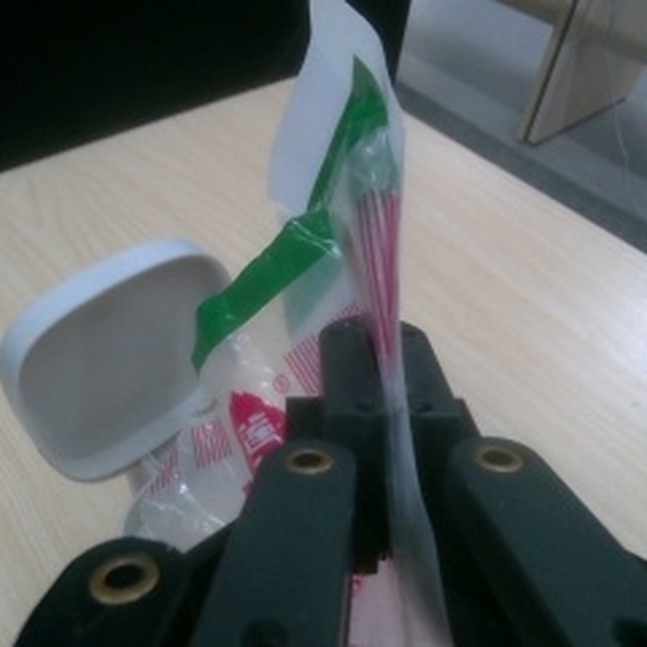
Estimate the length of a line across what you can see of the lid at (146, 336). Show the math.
Real span ≈ 7.2 cm
Endpoints: (24, 425), (227, 278)
Span in pixels = sqrt((227 - 24)^2 + (425 - 278)^2) = 251 px
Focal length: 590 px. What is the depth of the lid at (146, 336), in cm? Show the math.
Distance from the camera = focal length * real span / span in pixels = 590 * 7.2 / 251 = 16.9 cm
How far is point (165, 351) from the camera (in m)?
0.189
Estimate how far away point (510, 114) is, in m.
1.946
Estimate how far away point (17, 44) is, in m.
0.638
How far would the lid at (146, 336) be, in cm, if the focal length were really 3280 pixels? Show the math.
Distance from the camera = focal length * real span / span in pixels = 3280 * 7.2 / 251 = 94.1 cm
